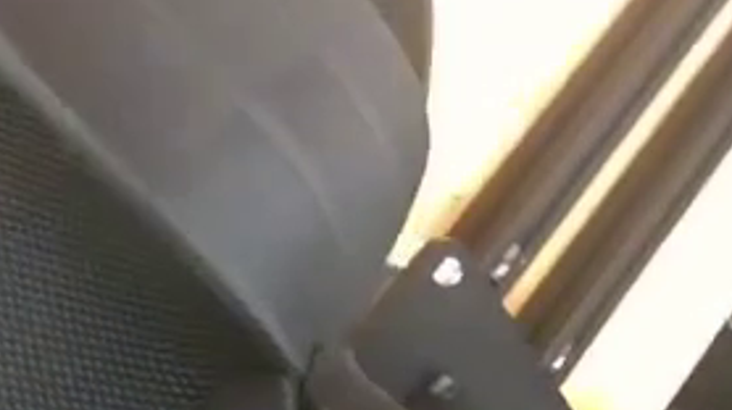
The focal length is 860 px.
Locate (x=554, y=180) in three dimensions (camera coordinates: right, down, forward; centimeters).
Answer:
(6.5, -0.9, 32.3)

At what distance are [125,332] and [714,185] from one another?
1.058 ft

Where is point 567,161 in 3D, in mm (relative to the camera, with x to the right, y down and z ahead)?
(71, -15, 326)

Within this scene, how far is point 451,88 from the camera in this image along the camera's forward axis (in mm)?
290

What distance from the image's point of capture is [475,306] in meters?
0.284

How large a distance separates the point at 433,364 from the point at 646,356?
0.175m

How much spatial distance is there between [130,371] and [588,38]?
24.6cm

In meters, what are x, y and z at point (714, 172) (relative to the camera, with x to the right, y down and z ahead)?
(0.142, -0.013, 0.383)

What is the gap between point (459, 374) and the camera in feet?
0.847

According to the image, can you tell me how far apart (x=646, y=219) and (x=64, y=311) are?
27.7 cm

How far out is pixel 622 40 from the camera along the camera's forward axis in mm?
341

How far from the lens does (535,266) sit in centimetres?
35.1

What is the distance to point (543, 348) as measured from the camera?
1.125ft

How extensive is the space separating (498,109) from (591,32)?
50mm

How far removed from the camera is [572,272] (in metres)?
0.353

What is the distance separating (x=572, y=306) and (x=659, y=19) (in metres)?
0.113

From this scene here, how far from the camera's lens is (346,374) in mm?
88

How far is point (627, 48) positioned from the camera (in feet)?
1.118
